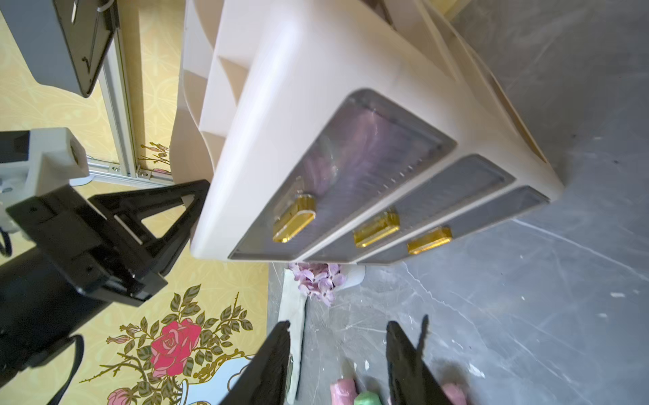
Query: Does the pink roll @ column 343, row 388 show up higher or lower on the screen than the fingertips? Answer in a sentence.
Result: In the shot, the pink roll @ column 343, row 388 appears lower than the fingertips.
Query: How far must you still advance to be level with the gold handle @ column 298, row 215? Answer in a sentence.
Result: The remaining forward travel before the fingers are even with the gold handle @ column 298, row 215 is 5.7 centimetres.
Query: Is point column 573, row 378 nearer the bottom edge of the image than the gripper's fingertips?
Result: Yes.
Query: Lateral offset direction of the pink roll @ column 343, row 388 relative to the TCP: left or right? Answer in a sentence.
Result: Relative to my fingers, the pink roll @ column 343, row 388 is on my right.
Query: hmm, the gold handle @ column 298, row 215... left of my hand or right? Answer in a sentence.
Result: From the hand's current position, the gold handle @ column 298, row 215 is to the left.
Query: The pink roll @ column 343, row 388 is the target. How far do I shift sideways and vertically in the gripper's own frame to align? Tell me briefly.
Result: Shift 1.6 centimetres to the right and 29.7 centimetres down.
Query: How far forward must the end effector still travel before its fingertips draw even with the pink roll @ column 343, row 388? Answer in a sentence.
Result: The approach depth from the fingertips to the pink roll @ column 343, row 388 is about 12.8 centimetres.
